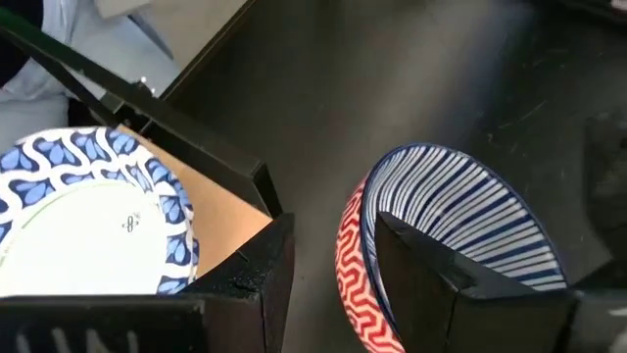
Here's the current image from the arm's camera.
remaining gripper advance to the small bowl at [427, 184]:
2.9 in
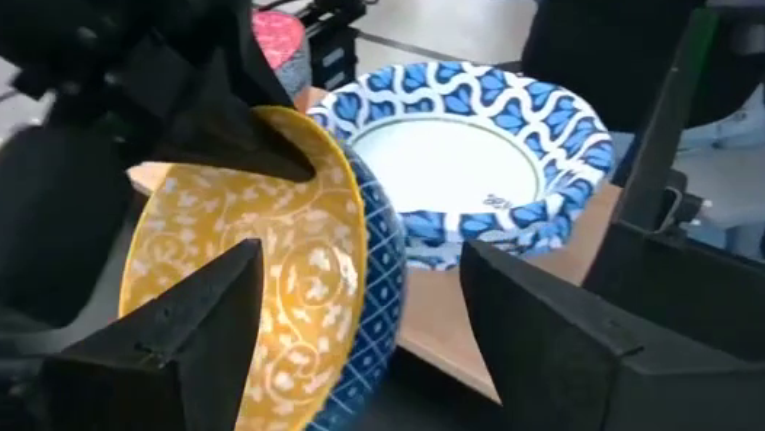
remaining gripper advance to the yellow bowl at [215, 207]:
3.6 in
